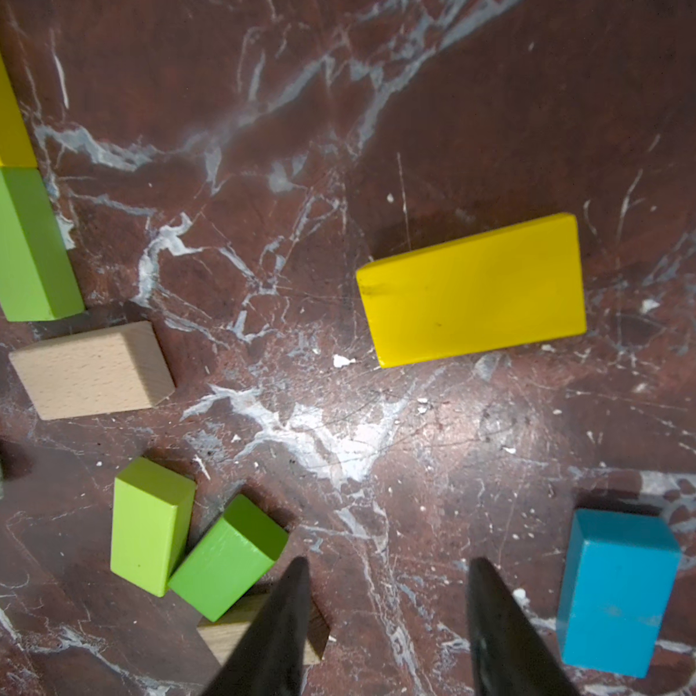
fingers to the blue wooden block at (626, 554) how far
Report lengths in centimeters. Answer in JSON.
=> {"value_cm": 8.7}
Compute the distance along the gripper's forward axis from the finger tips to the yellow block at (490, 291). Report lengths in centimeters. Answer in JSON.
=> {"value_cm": 4.2}
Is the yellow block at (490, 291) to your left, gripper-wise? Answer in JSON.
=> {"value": false}
